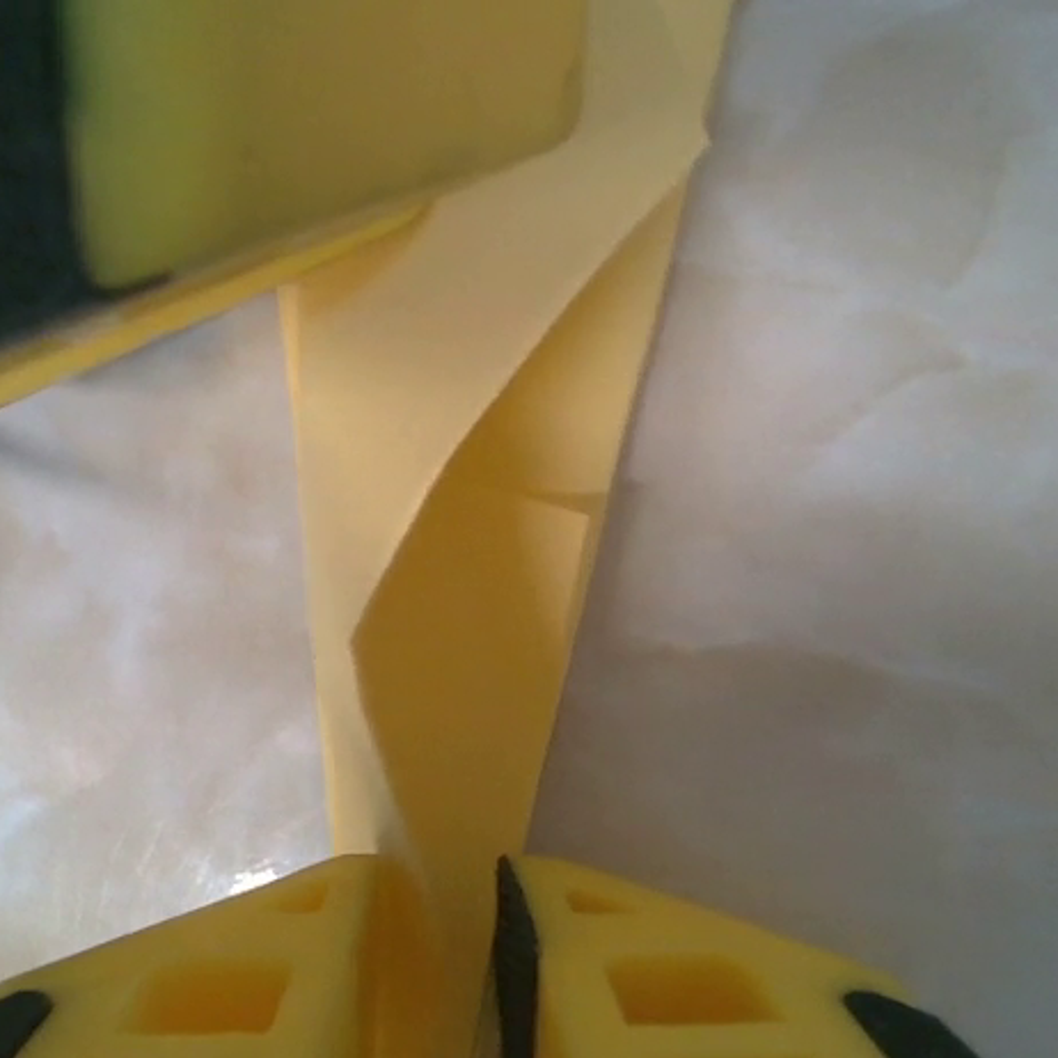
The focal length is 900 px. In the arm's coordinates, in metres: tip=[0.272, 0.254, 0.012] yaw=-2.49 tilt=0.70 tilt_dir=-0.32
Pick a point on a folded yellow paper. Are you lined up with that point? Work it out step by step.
Folded yellow paper: pixel (468, 619)
Spot straight below the gripper: (451, 899)
Error right in the picture ≈ 0.002 m
Error up in the picture ≈ 0.029 m
Picture right, in the arm's axes = (cos(yaw), sin(yaw)) = (cos(-2.49), sin(-2.49)) = (-0.795, -0.606)
Picture up, in the arm's axes = (-sin(yaw), cos(yaw)) = (0.606, -0.795)
Move = error right × picture right + error up × picture up = 0.002 × (-0.795, -0.606) + 0.029 × (0.606, -0.795) = (0.016, -0.024) m
Goal = tip + move = (0.272, 0.254) + (0.016, -0.024) = (0.288, 0.230) m
Length of the move = √(0.016² + (-0.024)²) = 0.029 m
Lined up (within 0.02 m)? 0.029 ≥ 0.02, so no
